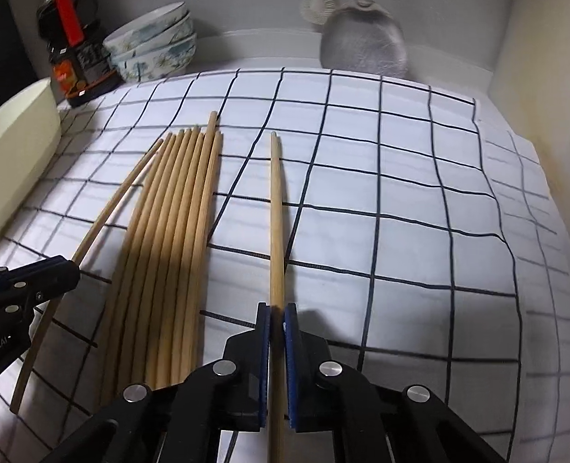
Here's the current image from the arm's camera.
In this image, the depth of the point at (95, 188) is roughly 19.8cm.
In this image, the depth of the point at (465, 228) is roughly 15.2cm.
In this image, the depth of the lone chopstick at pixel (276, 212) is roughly 16.3cm.
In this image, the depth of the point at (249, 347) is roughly 8.7cm.
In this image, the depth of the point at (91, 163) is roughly 22.0cm.
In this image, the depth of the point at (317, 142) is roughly 20.9cm.
